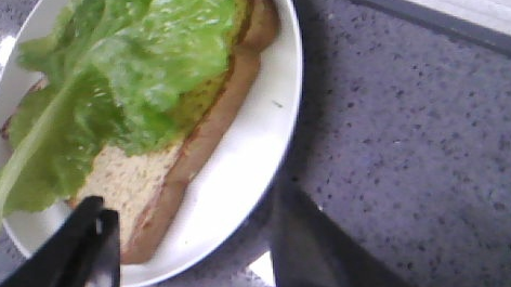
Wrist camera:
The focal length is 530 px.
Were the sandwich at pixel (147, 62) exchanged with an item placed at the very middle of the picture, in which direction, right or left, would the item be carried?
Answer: Left.
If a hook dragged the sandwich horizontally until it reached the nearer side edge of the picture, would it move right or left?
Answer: Left.
